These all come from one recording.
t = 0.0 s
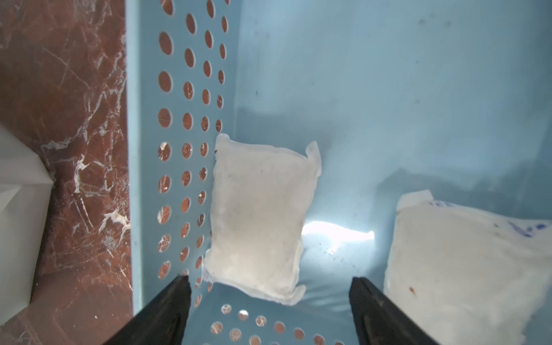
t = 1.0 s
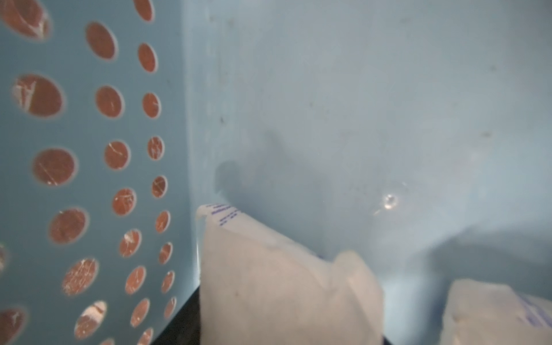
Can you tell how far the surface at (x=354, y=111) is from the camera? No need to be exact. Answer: 81 mm
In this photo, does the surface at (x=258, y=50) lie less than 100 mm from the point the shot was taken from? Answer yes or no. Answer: Yes
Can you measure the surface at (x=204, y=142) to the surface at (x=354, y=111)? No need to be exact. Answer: 70 mm
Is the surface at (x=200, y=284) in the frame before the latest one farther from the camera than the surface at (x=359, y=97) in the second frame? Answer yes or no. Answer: Yes
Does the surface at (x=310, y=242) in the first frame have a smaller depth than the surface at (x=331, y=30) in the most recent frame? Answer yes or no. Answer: No
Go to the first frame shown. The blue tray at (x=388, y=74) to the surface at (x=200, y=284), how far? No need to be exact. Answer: 189 mm
